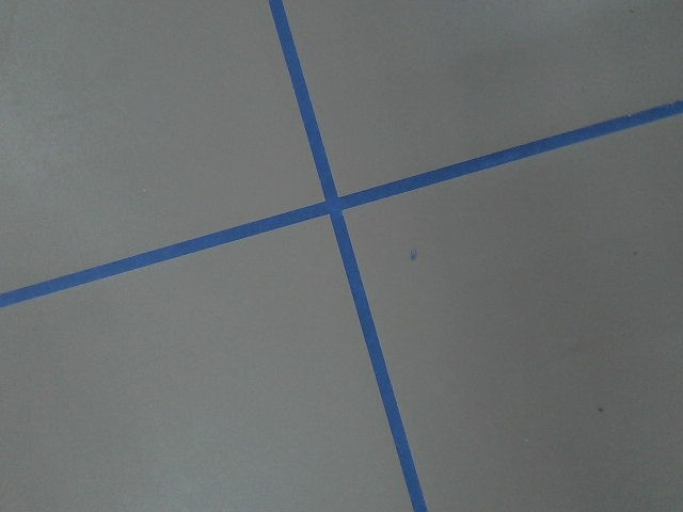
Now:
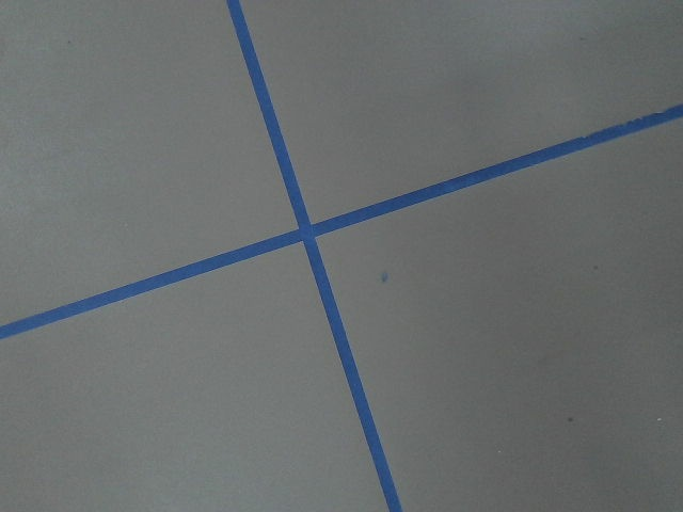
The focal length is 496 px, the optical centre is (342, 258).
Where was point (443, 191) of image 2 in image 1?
[479, 167]
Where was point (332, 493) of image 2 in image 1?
[350, 476]
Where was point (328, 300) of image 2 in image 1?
[353, 277]
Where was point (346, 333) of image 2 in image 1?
[371, 312]
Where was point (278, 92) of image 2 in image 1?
[308, 55]
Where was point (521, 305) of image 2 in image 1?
[554, 289]
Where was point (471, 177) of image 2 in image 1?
[508, 153]
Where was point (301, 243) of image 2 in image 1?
[327, 216]
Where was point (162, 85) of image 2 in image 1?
[186, 43]
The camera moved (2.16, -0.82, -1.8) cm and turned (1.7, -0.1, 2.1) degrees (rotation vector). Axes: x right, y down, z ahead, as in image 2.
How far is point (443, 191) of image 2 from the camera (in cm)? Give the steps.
In image 1: (479, 167)
Lens distortion: small
Without the rotation = (479, 167) rotated by (-1.7, 0.1, -2.1) degrees = (476, 177)
Disparity in x = 476 - 443 = 33 px
Pixels from centre = 476 - 342 = 134 px
Depth = (focal length × move right - pixels from centre × move ahead) / disparity = (496 × 2.16 - 134 × (-1.8)) / 33 = (1071.36 - (-241.2)) / 33 = 1312.56 / 33 = 39.8 cm
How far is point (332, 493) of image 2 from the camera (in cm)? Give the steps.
In image 1: (350, 476)
Lens distortion: small
Without the rotation = (350, 476) rotated by (-1.7, 0.1, -2.1) degrees = (359, 493)
Disparity in x = 359 - 332 = 27 px
Pixels from centre = 359 - 342 = 17 px
Depth = (focal length × move right - pixels from centre × move ahead) / disparity = (496 × 2.16 - 17 × (-1.8)) / 27 = (1071.36 - (-30.6)) / 27 = 1101.96 / 27 = 40.8 cm
